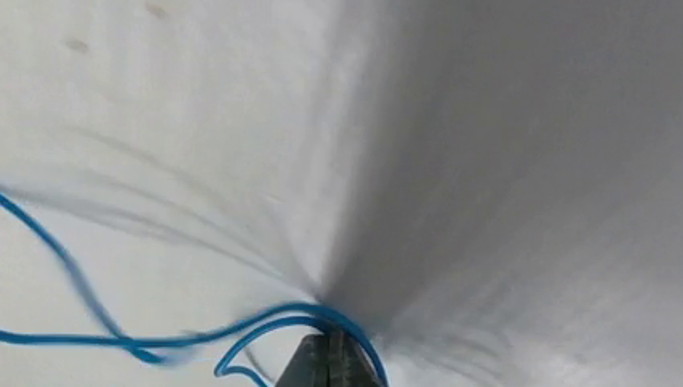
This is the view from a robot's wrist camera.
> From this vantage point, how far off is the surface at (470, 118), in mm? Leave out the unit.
87
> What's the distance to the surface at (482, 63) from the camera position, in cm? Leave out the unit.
8
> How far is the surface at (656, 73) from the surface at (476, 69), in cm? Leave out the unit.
2
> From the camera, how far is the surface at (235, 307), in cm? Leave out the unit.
15
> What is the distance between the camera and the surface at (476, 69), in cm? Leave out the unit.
8
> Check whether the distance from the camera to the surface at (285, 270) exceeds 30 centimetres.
No
